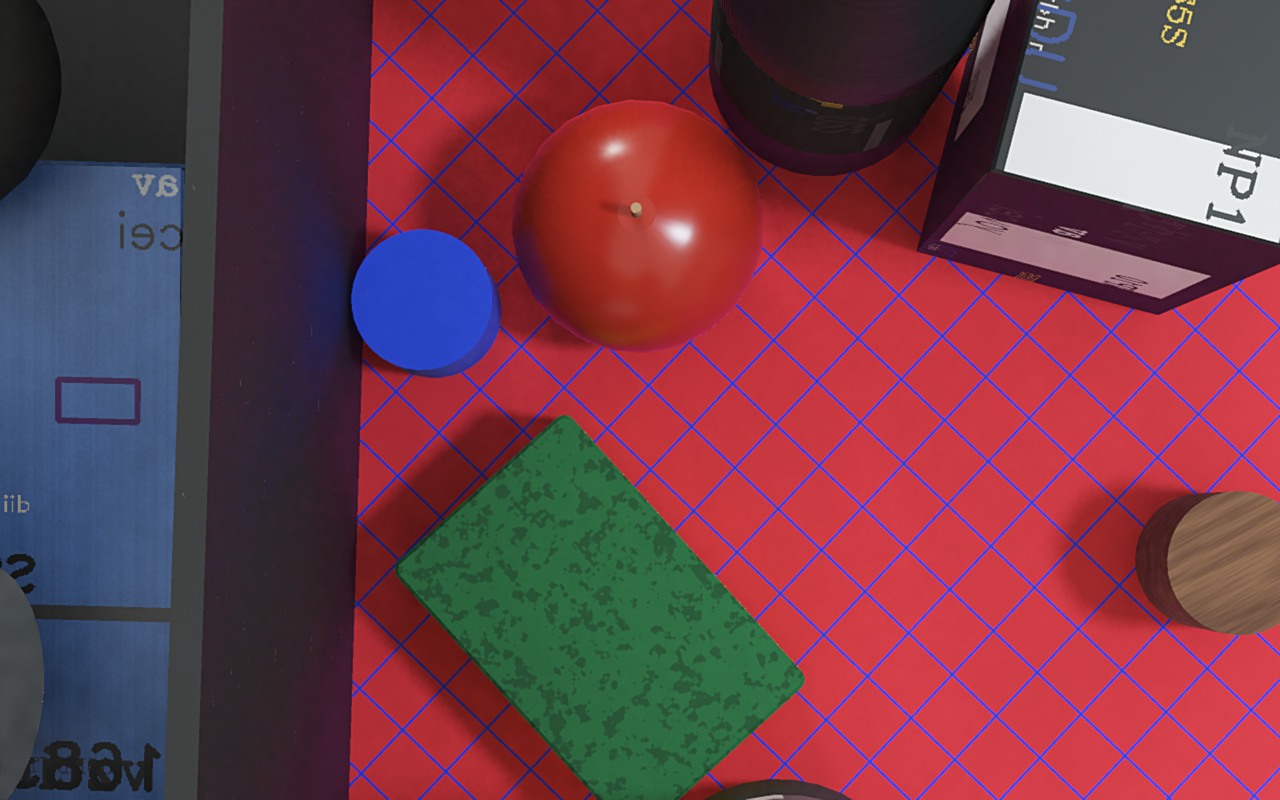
distance camera the point at [203, 70]
Measure in cm.
Roughly 45.6 cm.
Depth estimate for the point at [942, 140], please. Measure in cm.
Roughly 67.5 cm.
What is the distance between the sponge seen at [599, 621] and the point at [942, 140], measured point to point? Measure in cm.
Roughly 15.6 cm.
Estimate depth: the cylinder seen at [426, 304]. Measure in cm.
Roughly 63.8 cm.
Please report the distance between the lens and the sponge seen at [599, 621]. Measure in cm.
Roughly 63.8 cm.
The point at [1132, 397] closer than 30 cm to the lens?
No.
